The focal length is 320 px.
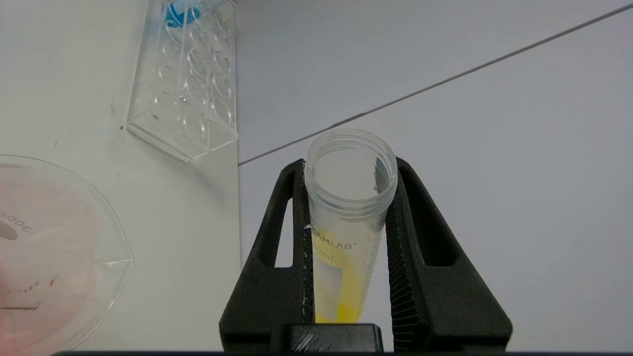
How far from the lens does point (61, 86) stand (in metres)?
0.264

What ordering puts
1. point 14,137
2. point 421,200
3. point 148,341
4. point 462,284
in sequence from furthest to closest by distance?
point 148,341 → point 14,137 → point 421,200 → point 462,284

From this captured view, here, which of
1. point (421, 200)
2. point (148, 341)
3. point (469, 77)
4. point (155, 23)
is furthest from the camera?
point (155, 23)

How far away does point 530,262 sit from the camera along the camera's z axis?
0.278 metres

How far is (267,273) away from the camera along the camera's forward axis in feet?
0.269

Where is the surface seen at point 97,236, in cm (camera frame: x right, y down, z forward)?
(-17.6, 4.3, 25.3)

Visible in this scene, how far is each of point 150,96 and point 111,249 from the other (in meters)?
0.176

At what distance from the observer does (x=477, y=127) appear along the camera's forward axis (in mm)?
346

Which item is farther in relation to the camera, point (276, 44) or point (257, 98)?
point (276, 44)

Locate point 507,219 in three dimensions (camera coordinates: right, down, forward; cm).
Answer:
(17.6, 3.5, 29.9)

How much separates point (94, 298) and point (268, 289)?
0.230 meters

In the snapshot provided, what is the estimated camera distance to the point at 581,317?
0.820ft

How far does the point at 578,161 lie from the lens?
29.1 centimetres

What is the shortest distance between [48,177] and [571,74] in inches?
18.58

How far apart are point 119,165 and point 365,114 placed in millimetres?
281

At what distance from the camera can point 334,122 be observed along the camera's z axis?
1.420ft

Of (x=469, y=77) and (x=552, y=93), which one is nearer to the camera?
(x=552, y=93)

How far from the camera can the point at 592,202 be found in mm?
275

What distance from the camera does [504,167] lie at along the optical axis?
318 millimetres

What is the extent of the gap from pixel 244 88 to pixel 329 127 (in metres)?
0.203

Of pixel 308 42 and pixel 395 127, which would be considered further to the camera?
pixel 308 42

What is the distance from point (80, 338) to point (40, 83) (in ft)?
0.640

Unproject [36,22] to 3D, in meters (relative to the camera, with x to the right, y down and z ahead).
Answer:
(-0.234, -0.132, 0.265)
